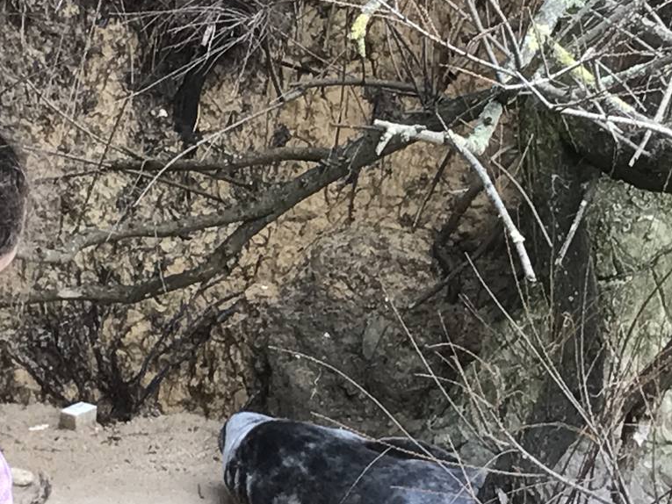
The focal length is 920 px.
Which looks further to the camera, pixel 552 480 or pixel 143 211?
pixel 143 211

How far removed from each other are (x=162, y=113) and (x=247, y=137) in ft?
1.53

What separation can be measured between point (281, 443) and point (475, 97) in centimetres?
179

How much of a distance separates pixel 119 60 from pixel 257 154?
1051 mm

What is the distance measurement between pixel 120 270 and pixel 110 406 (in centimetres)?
76

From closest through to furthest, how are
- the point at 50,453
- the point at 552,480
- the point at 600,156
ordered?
the point at 552,480 → the point at 600,156 → the point at 50,453

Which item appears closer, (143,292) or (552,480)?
(552,480)

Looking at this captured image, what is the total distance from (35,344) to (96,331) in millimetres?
323

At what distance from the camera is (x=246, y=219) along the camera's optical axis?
4134 mm

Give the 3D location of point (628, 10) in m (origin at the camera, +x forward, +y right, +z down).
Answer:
(2.35, 0.75, -0.62)

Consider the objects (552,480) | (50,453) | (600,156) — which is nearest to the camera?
(552,480)

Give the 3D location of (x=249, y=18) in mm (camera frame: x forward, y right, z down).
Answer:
(4354, -413, -1118)

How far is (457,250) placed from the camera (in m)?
4.96

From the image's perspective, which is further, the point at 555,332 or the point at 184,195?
the point at 184,195

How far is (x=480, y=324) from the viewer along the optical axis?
4.75 metres

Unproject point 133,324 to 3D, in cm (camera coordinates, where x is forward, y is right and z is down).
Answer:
(501, -111, 40)

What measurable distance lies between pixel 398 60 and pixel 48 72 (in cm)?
179

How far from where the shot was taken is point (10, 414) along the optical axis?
4.87 metres

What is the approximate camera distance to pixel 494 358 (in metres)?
4.63

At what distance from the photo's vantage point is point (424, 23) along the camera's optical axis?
10.4 ft

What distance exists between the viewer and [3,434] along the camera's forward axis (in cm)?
473

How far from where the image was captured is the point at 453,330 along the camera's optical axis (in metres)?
4.84

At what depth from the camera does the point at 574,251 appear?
377cm
